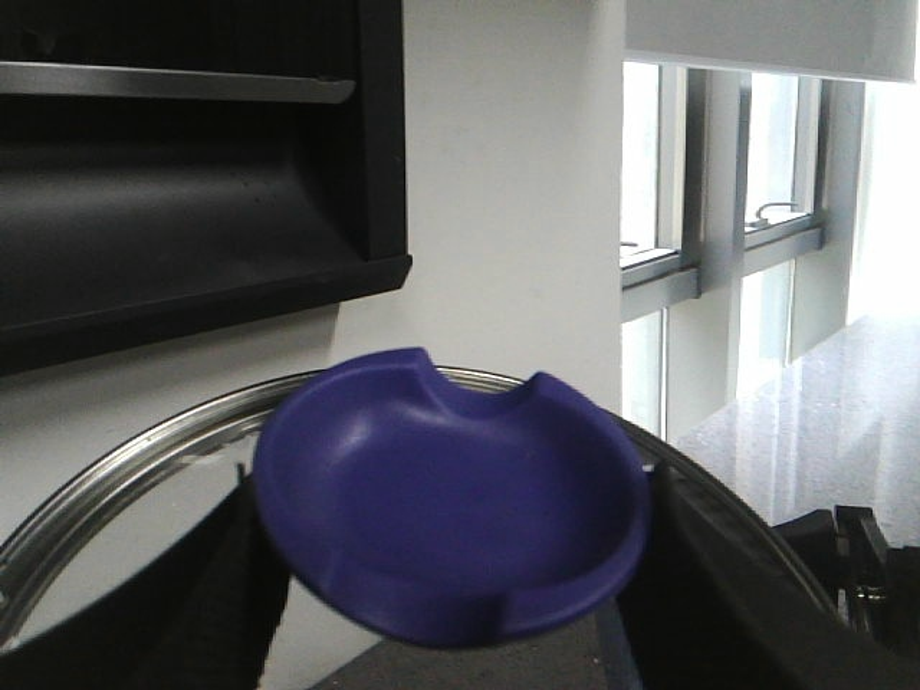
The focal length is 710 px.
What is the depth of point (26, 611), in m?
0.139
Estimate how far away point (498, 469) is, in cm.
11.9
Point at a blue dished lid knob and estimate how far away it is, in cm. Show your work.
Pixel: (454, 516)
Edges: (255, 464), (644, 540)
Apparent span = sqrt((644 - 255)^2 + (540 - 464)^2) = 396 px
Real span ≈ 5.7 cm
Distance from the camera = focal length * real span / apparent span = 710 * 5.7 / 396 = 10.2 cm
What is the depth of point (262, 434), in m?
0.111
